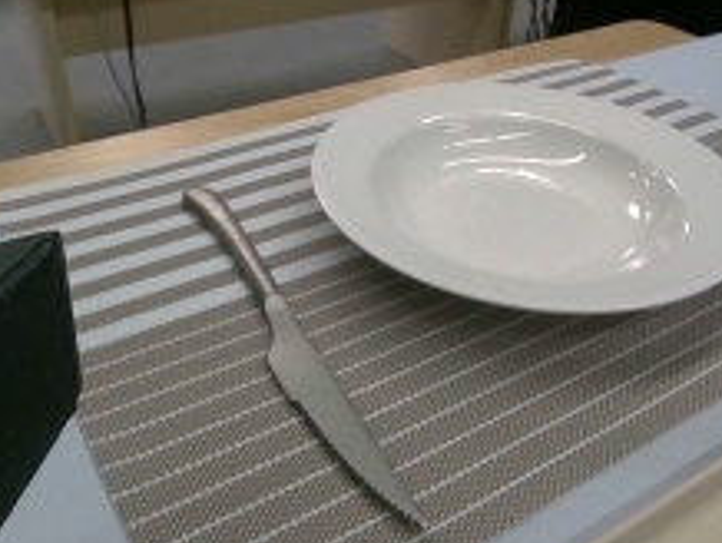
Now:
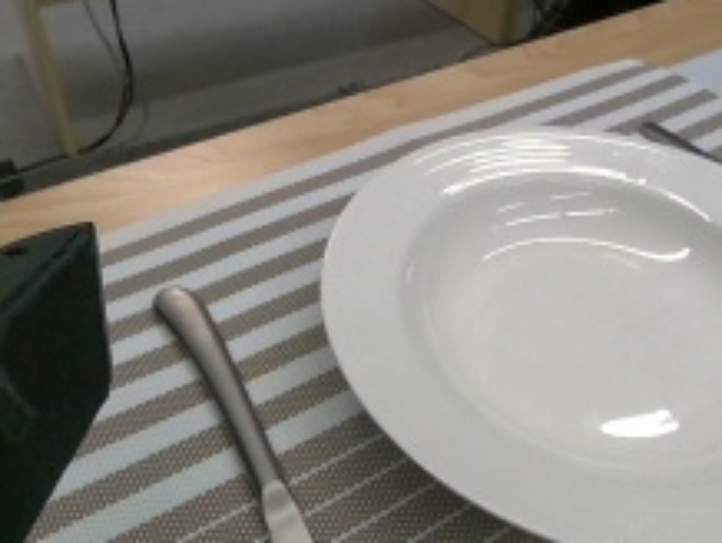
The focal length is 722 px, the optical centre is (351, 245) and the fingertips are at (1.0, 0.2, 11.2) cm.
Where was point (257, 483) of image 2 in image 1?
[261, 297]
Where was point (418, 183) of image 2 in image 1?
[384, 117]
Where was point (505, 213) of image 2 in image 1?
[452, 136]
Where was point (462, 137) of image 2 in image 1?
[417, 91]
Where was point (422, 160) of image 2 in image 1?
[385, 103]
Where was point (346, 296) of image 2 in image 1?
[330, 177]
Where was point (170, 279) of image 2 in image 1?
[194, 186]
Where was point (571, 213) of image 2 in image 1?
[504, 142]
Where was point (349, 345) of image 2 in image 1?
[333, 202]
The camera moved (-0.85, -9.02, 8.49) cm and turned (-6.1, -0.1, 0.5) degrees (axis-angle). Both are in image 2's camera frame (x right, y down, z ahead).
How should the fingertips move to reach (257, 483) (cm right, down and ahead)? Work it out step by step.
Same point in image 1: (261, 297)
Lens distortion: small
Without the rotation = (261, 297) rotated by (6.1, 0.1, -0.5) degrees = (263, 221)
Parallax in y = 221 - 483 = -262 px
Pixels from centre = 221 - 245 = -24 px
Depth = (focal length * move down - pixels from centre * move ahead) / parallax = (722 * (-9.02) - (-24) * 8.49) / (-262) = (-6512.44 - (-203.76)) / (-262) = -6308.68 / (-262) = 24.1 cm
Right of the camera = (x - centre x) * depth / focal length = (257 - 351) * 24.1 / 722 = -3.1 cm
Down from the camera = (y - centre y) * depth / focal length = (483 - 245) * 24.1 / 722 = 7.9 cm
Offset = (right, down, depth) - fingertips = (-3.1, 7.9, 24.1) - (1.0, 0.2, 11.2) = (-4.1, 7.7, 12.9) cm
If I closed now, would that point be between the fingertips? no
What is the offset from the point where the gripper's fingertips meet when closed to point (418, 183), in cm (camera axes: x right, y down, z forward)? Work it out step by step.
Same point in image 1: (384, 117)
Lens distortion: small
Without the rotation = (384, 117) rotated by (6.1, 0.1, -0.5) degrees = (385, 36)
Parallax in y = 36 - 183 = -147 px
Pixels from centre = 36 - 245 = -209 px
Depth = (focal length * move down - pixels from centre * move ahead) / parallax = (722 * (-9.02) - (-209) * 8.49) / (-147) = (-6512.44 - (-1774.41)) / (-147) = -4738.03 / (-147) = 32.2 cm
Right of the camera = (x - centre x) * depth / focal length = (418 - 351) * 32.2 / 722 = 3.0 cm
Down from the camera = (y - centre y) * depth / focal length = (183 - 245) * 32.2 / 722 = -2.8 cm
Offset = (right, down, depth) - fingertips = (3.0, -2.8, 32.2) - (1.0, 0.2, 11.2) = (2.0, -3.0, 21.0) cm
If I closed now, would that point be between the fingertips? no
